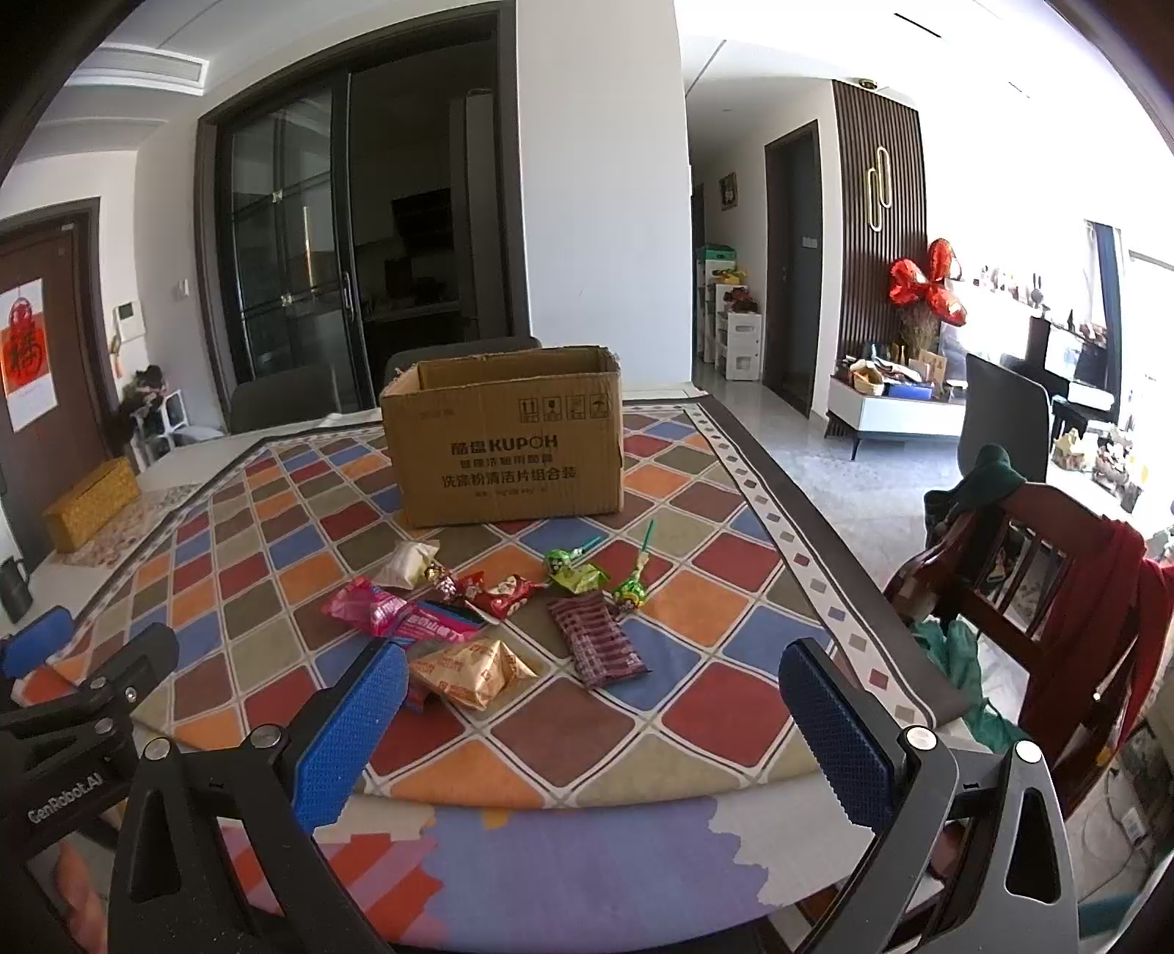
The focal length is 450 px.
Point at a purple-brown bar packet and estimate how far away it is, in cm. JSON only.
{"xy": [605, 657], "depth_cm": 29.8}
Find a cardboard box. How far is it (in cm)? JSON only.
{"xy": [519, 435], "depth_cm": 41.5}
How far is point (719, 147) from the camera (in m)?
3.26
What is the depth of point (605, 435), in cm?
42.2
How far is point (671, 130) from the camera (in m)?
1.18
